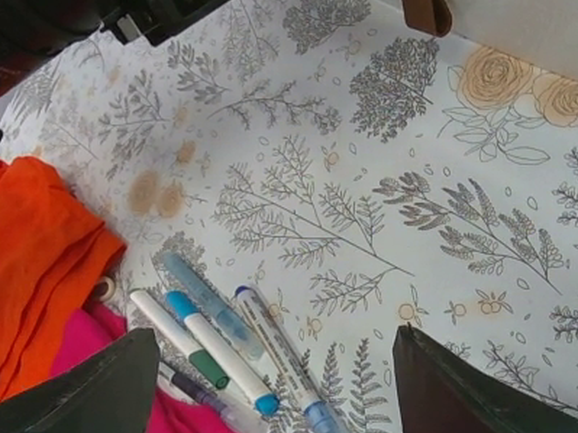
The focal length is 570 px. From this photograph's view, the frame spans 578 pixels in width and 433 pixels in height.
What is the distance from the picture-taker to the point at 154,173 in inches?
18.32

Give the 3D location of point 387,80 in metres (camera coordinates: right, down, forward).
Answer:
(0.056, -0.077, 0.334)

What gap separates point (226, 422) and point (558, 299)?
0.630ft

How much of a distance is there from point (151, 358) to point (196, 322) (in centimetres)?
23.0

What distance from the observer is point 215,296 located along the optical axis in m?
0.364

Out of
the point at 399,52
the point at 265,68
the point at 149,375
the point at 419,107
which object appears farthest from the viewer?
the point at 265,68

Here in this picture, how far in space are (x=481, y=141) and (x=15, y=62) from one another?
0.742ft

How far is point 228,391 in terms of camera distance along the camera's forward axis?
1.118ft

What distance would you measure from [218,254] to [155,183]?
0.358 feet

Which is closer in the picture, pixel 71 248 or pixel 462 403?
pixel 462 403

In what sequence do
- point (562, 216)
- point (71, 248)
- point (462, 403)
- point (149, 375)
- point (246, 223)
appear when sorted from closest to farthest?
point (462, 403) < point (149, 375) < point (562, 216) < point (246, 223) < point (71, 248)

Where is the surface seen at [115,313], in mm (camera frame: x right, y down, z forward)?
(-138, 77, 443)

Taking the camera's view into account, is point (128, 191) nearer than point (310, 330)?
No

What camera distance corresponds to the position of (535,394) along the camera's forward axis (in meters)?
0.230

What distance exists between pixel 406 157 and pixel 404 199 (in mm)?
24

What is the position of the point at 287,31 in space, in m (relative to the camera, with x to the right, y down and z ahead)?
(-0.001, -0.128, 0.407)

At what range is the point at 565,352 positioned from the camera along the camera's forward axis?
228mm

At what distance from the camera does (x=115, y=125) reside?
1.738ft

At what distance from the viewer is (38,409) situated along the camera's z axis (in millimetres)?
87

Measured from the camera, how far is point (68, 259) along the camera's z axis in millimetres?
457

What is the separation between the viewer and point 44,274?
45.5cm

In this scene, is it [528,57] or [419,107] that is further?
[419,107]

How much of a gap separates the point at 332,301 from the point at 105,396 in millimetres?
217
